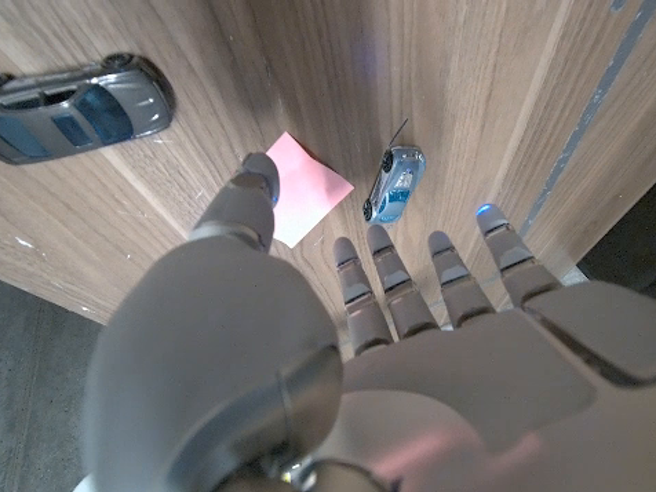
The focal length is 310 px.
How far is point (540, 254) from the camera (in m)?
0.55
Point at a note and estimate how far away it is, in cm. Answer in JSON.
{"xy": [299, 203], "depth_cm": 24.0}
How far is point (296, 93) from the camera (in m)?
0.17
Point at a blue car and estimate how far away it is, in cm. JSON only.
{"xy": [392, 185], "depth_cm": 24.0}
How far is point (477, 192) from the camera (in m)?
0.32
